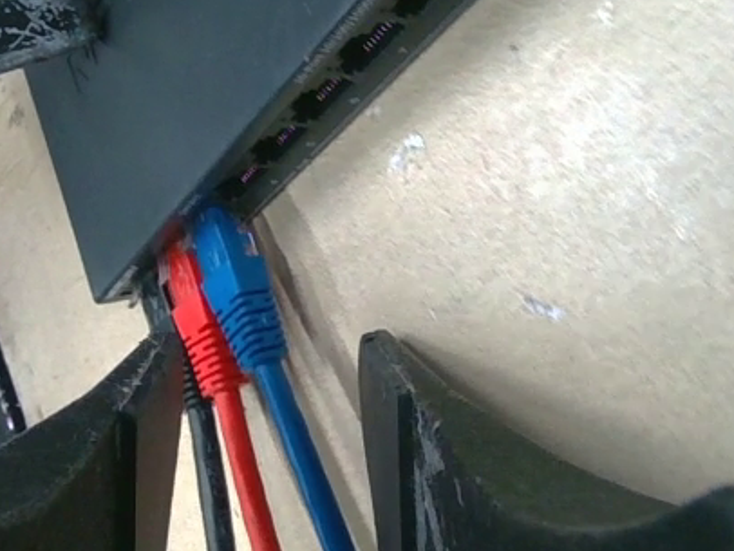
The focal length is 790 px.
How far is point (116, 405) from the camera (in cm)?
10.2
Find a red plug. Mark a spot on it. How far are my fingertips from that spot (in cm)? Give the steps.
Where the fingertips would meet: at (270, 400), depth ≈ 14.8 cm
Red plug: at (219, 378), depth ≈ 16.5 cm
Ahead = object depth − fingertip depth = 16.5 − 14.8 = 1.7 cm
Right of the fingertips ≈ -1.1 cm
Down from the fingertips ≈ -0.2 cm
Straight-line distance = √(ahead² + right² + down²) = √(1.7² + (-1.1)² + (-0.2)²) = 2.0 cm
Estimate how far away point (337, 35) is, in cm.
11.8
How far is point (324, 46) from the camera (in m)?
0.120
